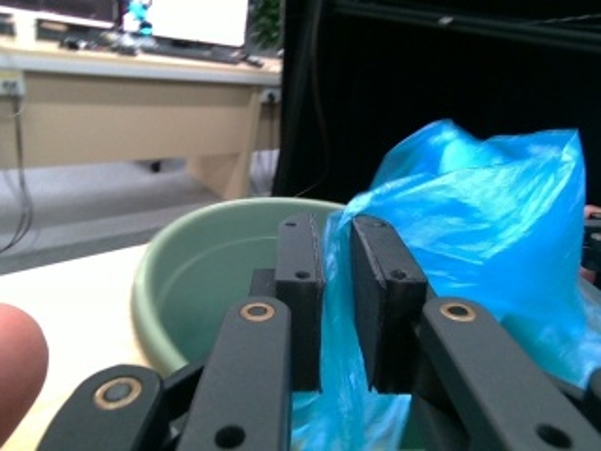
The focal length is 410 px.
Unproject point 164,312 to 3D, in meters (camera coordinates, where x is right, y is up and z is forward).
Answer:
(-0.077, -0.050, 0.230)

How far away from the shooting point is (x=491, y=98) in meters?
1.205

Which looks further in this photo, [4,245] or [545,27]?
[4,245]

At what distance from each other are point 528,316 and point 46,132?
5.439 ft

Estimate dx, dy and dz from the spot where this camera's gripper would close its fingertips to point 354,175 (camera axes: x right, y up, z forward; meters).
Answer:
(0.210, 0.211, 1.562)

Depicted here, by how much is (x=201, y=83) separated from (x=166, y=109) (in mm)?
198

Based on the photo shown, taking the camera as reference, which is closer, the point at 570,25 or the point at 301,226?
the point at 301,226

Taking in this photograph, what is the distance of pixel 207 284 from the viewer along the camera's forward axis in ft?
0.928

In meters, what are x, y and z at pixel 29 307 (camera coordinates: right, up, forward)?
(-0.289, -0.087, 0.426)

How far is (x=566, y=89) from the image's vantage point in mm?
1053

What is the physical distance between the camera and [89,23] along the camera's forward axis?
1.754 m

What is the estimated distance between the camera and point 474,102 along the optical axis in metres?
1.246

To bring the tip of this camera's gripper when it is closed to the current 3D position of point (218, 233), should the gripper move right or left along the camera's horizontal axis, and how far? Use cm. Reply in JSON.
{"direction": "left", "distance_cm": 6.6}

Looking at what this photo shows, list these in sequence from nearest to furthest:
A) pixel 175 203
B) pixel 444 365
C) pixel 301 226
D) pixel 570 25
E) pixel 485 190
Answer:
pixel 444 365
pixel 301 226
pixel 485 190
pixel 570 25
pixel 175 203

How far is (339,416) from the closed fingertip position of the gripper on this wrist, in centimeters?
4.8

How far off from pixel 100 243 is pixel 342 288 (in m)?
1.798

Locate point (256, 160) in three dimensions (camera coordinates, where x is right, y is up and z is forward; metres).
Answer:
(-0.264, 0.387, 2.431)

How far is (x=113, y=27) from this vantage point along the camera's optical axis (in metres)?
1.830

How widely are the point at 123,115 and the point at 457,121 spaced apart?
1239mm

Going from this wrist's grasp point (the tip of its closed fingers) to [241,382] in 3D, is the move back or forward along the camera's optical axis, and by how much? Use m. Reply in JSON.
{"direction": "back", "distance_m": 0.057}

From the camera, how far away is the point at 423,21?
122.7 centimetres

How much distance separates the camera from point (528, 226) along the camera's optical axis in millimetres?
132

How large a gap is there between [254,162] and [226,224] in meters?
2.180

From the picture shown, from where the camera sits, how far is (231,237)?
0.293m

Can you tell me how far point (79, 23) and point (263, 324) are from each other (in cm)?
211.2

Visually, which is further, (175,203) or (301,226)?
(175,203)

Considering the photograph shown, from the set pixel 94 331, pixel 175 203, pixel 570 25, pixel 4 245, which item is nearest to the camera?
pixel 94 331
